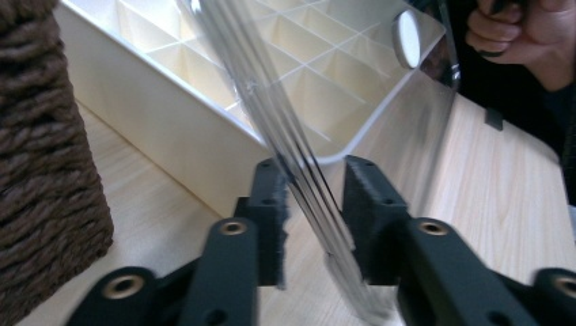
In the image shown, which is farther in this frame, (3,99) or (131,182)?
(131,182)

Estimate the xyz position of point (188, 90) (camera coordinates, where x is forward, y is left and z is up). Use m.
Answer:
(0.105, 0.036, 0.026)

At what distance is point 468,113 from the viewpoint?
35.5cm

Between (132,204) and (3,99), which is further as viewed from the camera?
(132,204)

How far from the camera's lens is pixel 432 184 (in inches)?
9.76

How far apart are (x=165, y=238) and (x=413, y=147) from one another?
0.226 meters

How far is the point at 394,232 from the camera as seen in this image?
7.6cm

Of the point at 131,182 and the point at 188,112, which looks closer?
the point at 188,112

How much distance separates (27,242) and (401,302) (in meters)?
0.117

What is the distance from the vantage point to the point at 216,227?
2.74 inches

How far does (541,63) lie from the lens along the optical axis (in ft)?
0.955

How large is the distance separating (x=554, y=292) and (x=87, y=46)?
0.630ft

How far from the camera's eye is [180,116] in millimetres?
124

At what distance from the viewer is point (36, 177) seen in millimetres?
85

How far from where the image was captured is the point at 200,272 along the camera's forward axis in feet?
0.184

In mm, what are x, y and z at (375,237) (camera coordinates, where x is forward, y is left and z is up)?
(77, -23, -19)

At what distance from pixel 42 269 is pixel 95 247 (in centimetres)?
2.1
